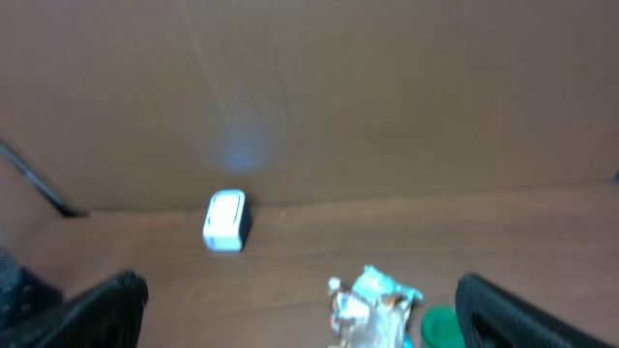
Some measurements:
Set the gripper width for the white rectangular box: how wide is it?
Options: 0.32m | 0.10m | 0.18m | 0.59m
0.10m
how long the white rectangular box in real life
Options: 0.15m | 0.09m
0.15m
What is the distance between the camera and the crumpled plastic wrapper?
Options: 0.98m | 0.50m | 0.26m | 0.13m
0.50m
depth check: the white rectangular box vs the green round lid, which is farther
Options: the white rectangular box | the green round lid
the white rectangular box
